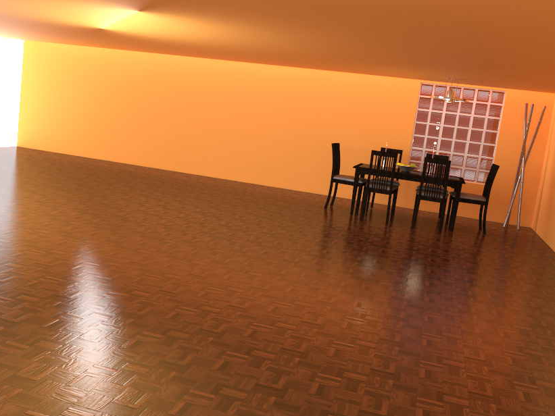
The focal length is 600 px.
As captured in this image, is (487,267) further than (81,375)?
Yes

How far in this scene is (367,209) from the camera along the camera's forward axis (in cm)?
757

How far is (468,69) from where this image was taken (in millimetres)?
5805

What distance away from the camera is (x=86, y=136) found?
947 centimetres

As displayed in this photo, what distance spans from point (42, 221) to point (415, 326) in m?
3.02

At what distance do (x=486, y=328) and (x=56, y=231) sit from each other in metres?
3.07

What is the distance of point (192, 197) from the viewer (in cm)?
690

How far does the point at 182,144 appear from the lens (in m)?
9.07

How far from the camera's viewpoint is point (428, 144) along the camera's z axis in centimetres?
817

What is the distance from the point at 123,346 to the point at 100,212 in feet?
9.75

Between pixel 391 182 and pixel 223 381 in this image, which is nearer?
pixel 223 381

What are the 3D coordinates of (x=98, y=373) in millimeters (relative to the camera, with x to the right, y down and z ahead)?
(-703, 650, 2349)

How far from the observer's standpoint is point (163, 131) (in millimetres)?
9125

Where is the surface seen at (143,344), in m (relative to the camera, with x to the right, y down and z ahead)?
(-0.60, 0.61, 2.68)

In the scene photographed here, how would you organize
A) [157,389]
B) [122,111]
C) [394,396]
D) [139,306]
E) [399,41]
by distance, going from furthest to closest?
[122,111] > [399,41] > [139,306] > [394,396] > [157,389]

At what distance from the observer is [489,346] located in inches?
129

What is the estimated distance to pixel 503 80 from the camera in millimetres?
6470

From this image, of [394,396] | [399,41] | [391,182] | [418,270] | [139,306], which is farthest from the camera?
[391,182]

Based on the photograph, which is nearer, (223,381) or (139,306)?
(223,381)

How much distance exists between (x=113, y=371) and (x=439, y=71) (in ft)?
16.4

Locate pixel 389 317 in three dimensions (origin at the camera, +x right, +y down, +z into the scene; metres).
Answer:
(0.65, 0.63, 3.53)

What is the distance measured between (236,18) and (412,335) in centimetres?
247

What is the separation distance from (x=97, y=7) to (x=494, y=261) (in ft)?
13.2
